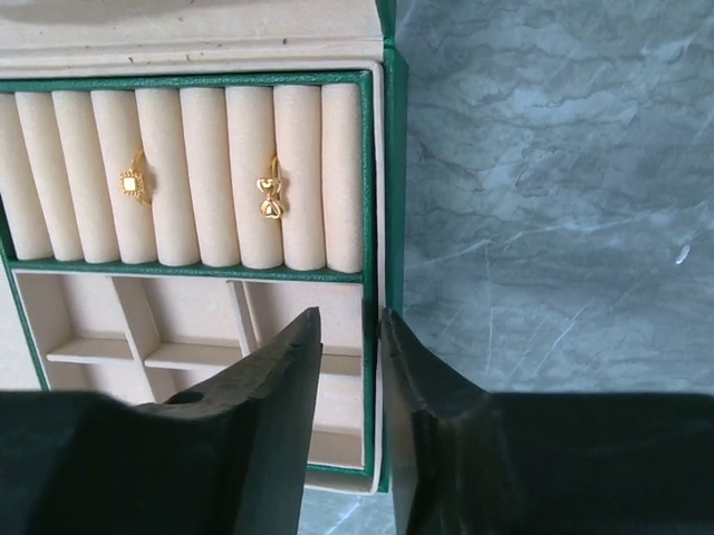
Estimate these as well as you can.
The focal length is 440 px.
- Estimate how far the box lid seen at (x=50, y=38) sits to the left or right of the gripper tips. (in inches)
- left by 3.8 inches
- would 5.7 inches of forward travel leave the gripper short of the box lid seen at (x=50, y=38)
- no
